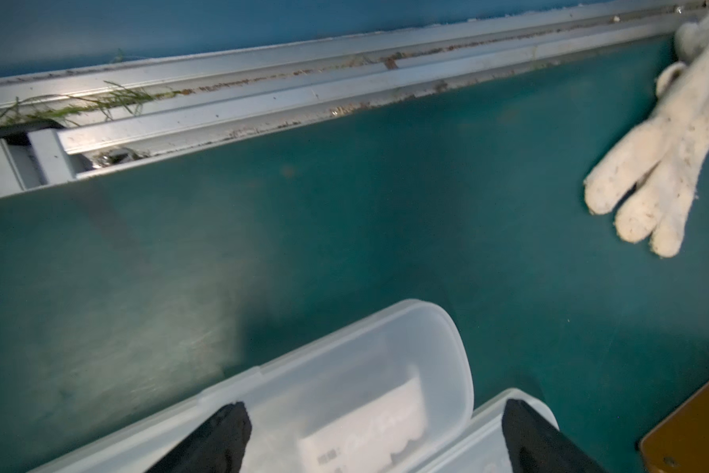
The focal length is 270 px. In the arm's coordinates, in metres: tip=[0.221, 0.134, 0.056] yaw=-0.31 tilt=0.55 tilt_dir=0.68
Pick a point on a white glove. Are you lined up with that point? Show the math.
White glove: pixel (667, 144)
Where the gripper would land: (353, 366)
Gap right in the image: about 0.234 m
Gap up in the image: about 0.123 m
Image right, in the arm's axes = (cos(yaw), sin(yaw)) = (cos(-0.31), sin(-0.31)) = (0.952, -0.305)
Image up, in the arm's axes = (-sin(yaw), cos(yaw)) = (0.305, 0.952)
Move = gap right * image right + gap up * image up = 0.234 * (0.952, -0.305) + 0.123 * (0.305, 0.952) = (0.260, 0.046) m
Target = tip + move = (0.221, 0.134) + (0.260, 0.046) = (0.481, 0.180) m
Distance to move = sqrt(0.260^2 + 0.046^2) = 0.264 m
Lined up (within 0.02 m)? 0.264 >= 0.02, so no
